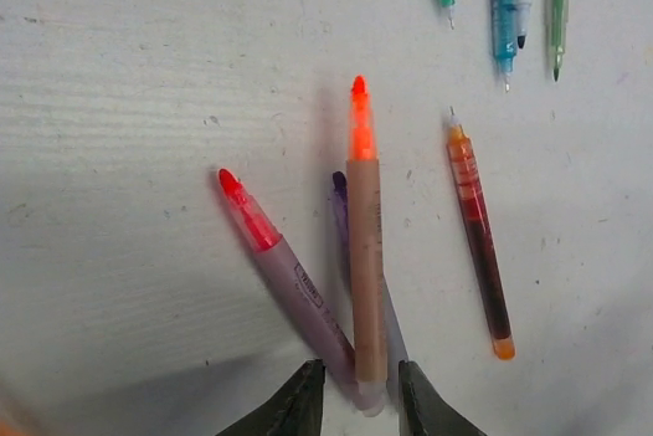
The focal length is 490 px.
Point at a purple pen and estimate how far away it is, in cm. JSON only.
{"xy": [287, 277], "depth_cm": 15.4}
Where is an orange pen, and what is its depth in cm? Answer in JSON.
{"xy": [366, 277], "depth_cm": 16.1}
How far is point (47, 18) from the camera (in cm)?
11.2
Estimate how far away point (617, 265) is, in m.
0.314
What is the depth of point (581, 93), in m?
0.255
